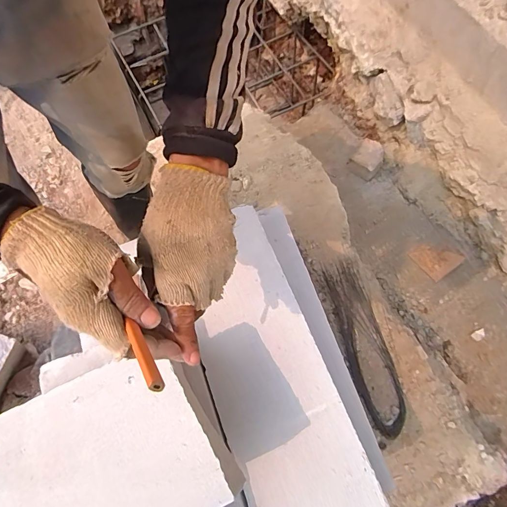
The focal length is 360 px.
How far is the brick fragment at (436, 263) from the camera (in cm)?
127.5
